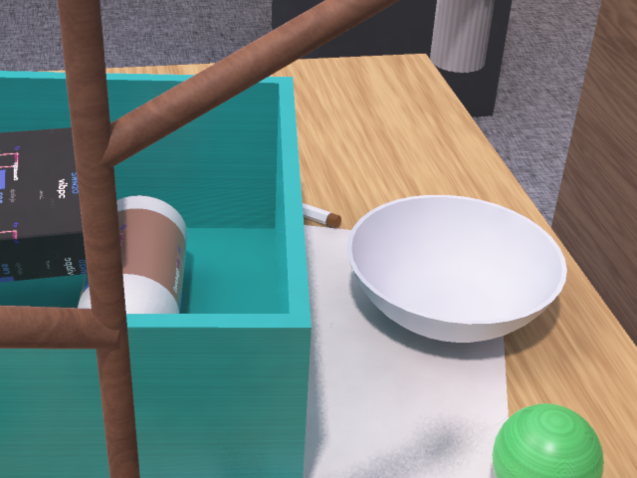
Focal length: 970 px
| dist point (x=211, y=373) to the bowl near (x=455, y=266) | 0.272m. |
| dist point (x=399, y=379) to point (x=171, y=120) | 0.376m. |
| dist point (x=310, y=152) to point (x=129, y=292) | 0.299m. |
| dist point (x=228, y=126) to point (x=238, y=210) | 0.068m. |
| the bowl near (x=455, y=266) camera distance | 0.680m. |
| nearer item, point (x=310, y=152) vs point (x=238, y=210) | Point (x=238, y=210). |
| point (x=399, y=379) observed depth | 0.591m. |
